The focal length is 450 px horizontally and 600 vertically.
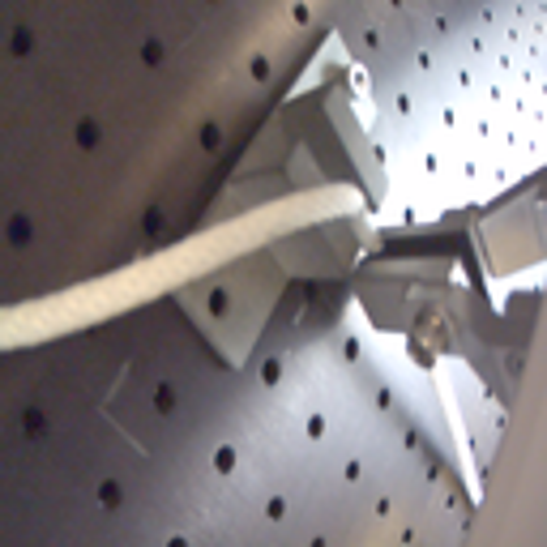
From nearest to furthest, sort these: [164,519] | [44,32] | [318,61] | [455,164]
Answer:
[44,32]
[164,519]
[318,61]
[455,164]

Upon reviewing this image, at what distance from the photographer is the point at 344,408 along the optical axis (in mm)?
156

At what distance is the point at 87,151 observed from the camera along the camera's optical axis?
0.338ft

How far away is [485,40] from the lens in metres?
0.220

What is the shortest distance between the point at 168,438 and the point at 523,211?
0.344 ft

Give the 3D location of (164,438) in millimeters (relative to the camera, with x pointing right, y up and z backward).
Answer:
(-31, -33, -116)

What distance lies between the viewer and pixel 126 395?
0.110 meters

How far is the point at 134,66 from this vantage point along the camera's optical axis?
0.358ft

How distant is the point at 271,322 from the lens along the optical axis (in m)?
0.137

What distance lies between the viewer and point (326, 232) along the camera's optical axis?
111 mm

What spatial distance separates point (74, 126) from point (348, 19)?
10.3 cm

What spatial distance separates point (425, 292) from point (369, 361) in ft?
0.189

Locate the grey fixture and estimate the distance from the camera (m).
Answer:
(322, 130), 0.117 m

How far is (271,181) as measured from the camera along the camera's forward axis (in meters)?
0.108

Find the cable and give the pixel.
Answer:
(151, 288)

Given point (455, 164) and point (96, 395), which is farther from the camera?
point (455, 164)

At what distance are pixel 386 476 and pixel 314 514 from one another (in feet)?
0.127

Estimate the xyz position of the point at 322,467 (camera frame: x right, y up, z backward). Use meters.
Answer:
(0.016, -0.050, -0.151)
